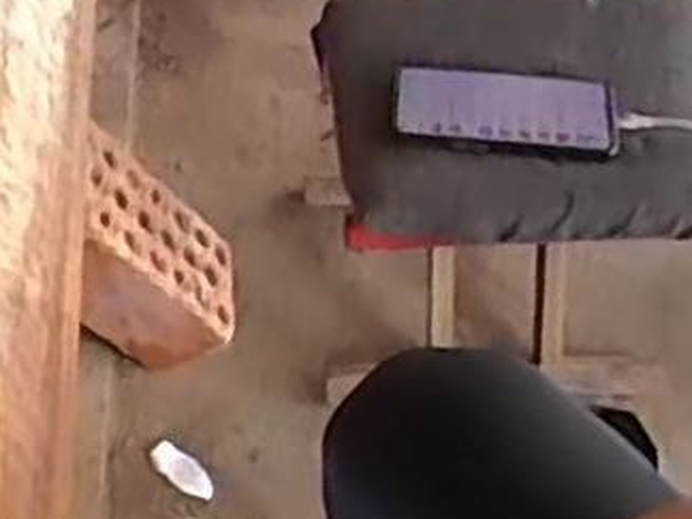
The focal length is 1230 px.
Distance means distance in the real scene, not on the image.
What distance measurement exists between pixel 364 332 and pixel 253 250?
0.127 m

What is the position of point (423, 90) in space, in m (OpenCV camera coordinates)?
(0.056, -0.123, 0.912)

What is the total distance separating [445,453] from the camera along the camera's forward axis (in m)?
0.567

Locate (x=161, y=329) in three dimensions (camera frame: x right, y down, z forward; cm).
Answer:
(-15.3, 5.8, 100.9)

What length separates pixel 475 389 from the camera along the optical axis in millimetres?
577

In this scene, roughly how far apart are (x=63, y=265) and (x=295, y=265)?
575 mm

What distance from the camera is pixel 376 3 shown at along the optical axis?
957mm

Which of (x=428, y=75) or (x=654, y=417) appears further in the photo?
(x=654, y=417)

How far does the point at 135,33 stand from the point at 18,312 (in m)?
0.782

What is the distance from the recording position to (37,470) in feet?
1.644

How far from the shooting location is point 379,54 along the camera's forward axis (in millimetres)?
940

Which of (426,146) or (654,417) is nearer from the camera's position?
(426,146)

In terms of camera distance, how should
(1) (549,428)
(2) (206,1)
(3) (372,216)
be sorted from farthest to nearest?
(2) (206,1) → (3) (372,216) → (1) (549,428)

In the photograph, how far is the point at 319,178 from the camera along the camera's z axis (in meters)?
1.178

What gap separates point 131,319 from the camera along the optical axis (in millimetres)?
994

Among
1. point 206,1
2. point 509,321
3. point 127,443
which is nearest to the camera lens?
point 127,443

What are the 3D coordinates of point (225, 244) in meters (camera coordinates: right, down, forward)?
(-0.108, -0.013, 1.094)

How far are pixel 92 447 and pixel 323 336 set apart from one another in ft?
0.746

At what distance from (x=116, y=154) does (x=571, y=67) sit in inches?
13.97

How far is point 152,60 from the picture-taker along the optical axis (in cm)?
123.1

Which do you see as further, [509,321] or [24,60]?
[509,321]

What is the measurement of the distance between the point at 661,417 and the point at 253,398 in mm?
349

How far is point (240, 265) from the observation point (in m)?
1.121
